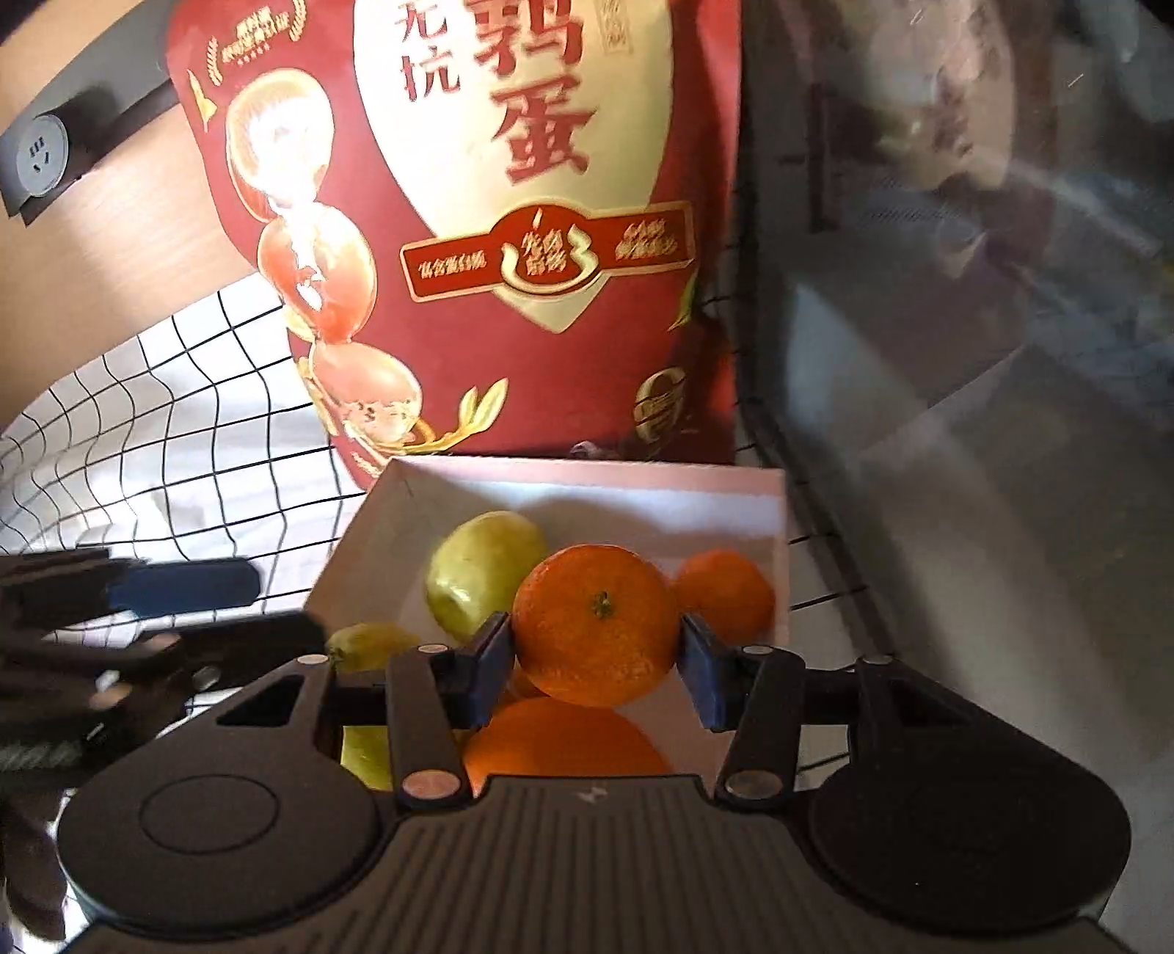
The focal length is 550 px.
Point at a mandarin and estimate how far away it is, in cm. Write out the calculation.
Pixel: (596, 621)
Edge pixels: (511, 620), (678, 630)
Apparent size = sqrt((678 - 511)^2 + (630 - 620)^2) = 167 px
Real size ≈ 4.0 cm
Distance from the camera = focal length * real size / apparent size = 550 * 4.0 / 167 = 13.2 cm
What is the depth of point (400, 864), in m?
0.042
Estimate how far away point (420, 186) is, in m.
0.181
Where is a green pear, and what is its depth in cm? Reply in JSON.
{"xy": [483, 561], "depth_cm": 22.9}
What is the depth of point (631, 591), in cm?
12.6
